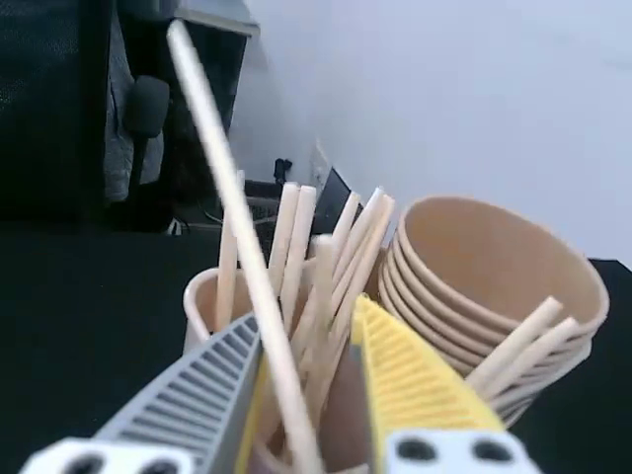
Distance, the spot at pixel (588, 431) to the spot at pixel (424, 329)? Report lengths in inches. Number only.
11.7
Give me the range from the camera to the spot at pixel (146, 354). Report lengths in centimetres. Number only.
29.9
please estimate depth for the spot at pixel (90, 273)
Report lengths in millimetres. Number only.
339
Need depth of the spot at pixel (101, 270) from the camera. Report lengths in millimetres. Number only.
344
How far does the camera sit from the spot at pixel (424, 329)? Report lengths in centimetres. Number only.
15.6
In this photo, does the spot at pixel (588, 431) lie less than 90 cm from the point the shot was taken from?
yep
